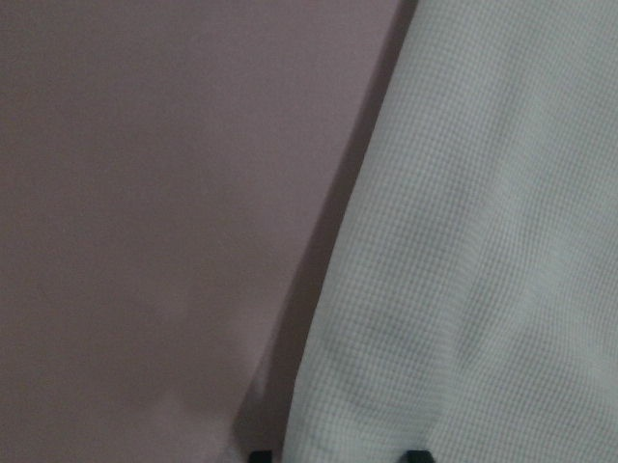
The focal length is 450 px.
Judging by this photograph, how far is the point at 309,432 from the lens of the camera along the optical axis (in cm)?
14.4

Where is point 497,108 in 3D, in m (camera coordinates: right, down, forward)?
(0.066, -0.044, 0.158)

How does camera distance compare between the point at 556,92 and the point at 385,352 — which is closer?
the point at 385,352

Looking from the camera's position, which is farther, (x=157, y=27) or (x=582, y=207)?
(x=582, y=207)

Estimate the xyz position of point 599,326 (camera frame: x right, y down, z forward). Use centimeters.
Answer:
(10.9, 3.5, 16.9)

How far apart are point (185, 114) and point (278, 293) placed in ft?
0.221

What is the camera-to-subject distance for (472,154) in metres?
0.153

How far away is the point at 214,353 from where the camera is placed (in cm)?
15.0

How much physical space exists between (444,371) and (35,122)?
155 millimetres

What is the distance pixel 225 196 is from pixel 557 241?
121mm

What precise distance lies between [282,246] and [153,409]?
2.69 inches

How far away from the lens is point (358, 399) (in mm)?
144

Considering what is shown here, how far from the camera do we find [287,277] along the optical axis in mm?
154

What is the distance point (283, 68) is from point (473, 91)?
6.6cm

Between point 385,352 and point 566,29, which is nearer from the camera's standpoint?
point 385,352

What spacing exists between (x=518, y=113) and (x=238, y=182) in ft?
0.334

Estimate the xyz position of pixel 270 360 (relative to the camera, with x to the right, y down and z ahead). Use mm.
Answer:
(-13, 43, 154)

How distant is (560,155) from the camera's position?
0.546 ft

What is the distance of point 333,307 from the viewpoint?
146 millimetres

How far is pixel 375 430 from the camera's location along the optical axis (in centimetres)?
14.7

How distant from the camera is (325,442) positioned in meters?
0.143
